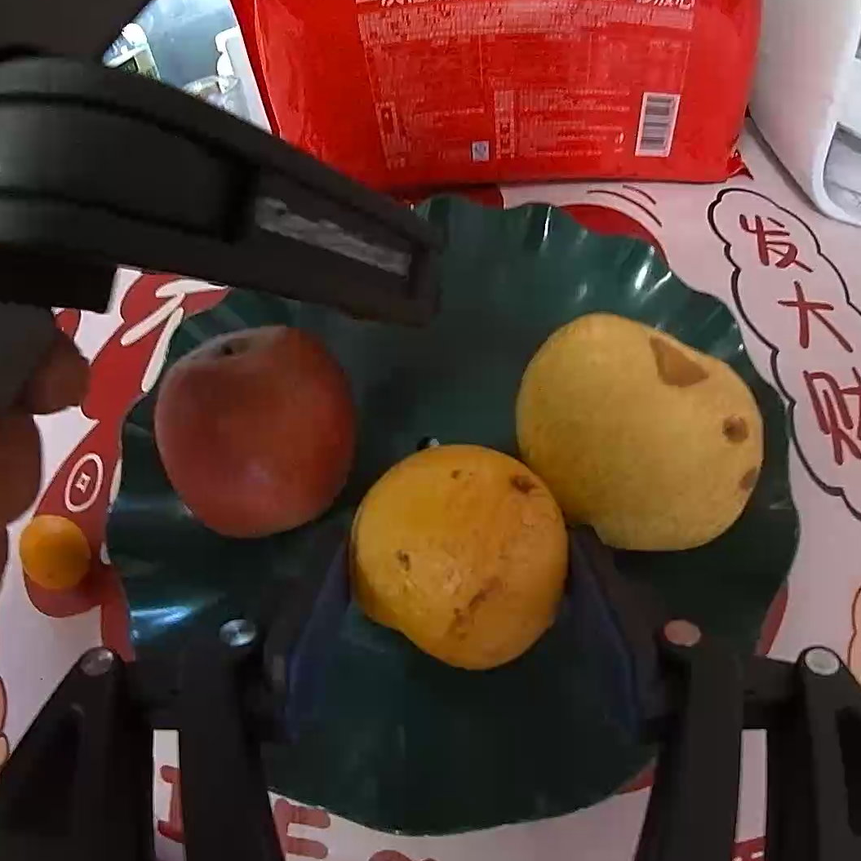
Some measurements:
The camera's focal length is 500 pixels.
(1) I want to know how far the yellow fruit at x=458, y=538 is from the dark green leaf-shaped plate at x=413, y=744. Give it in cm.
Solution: It comes to 6.9 centimeters.
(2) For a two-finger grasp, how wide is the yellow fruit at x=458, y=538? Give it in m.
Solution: My estimate is 0.048 meters.
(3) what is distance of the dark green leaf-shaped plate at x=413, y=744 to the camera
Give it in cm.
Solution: Close to 11.2 centimeters.
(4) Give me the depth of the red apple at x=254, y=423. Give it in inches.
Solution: 4.9 inches, roughly.
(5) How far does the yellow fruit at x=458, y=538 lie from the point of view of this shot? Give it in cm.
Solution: The yellow fruit at x=458, y=538 sits about 9.6 centimeters away.
